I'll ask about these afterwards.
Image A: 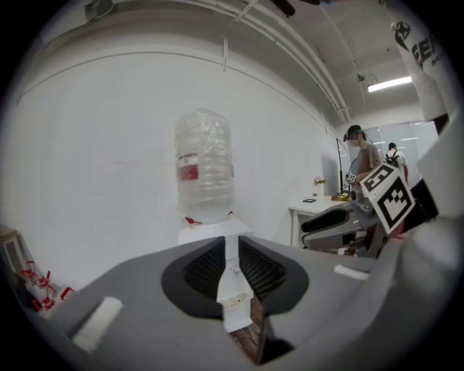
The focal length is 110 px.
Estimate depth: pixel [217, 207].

approximately 439 mm

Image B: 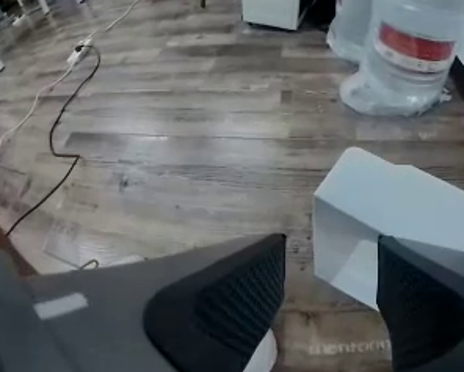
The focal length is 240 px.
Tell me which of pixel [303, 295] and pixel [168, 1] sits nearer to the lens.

pixel [303, 295]

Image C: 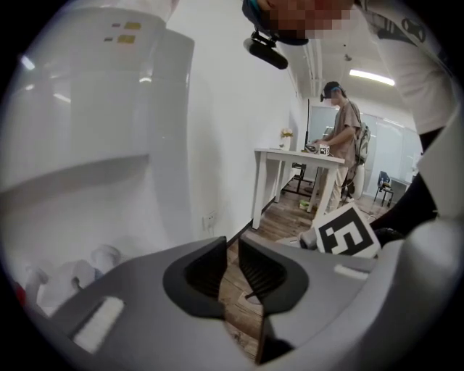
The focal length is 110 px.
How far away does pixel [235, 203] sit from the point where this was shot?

approximately 727 mm

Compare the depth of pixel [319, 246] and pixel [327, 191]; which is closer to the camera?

pixel [319, 246]

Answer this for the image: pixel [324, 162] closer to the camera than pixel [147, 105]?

no

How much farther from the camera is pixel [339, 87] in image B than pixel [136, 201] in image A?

157 mm

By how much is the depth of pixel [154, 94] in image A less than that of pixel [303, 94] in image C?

2031 mm

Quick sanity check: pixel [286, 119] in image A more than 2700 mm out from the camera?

no

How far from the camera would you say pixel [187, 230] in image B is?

approximately 548 mm

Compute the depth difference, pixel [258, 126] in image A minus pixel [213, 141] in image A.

approximately 470 mm

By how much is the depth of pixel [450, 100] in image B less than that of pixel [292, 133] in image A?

663 mm

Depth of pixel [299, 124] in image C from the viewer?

approximately 2369 mm

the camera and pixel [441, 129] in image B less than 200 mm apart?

no

